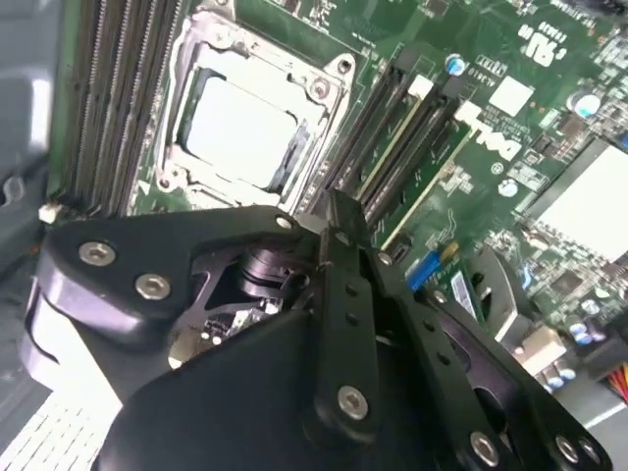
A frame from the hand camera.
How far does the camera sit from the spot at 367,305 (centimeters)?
Around 9.3 centimeters.

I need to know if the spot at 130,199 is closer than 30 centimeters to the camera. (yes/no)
yes

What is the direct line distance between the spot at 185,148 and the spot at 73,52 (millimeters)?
approx 64 millimeters

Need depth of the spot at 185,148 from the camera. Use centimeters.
About 18.6 centimeters from the camera.

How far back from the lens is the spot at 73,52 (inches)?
6.8 inches, roughly.

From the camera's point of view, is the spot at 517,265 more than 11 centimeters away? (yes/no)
yes

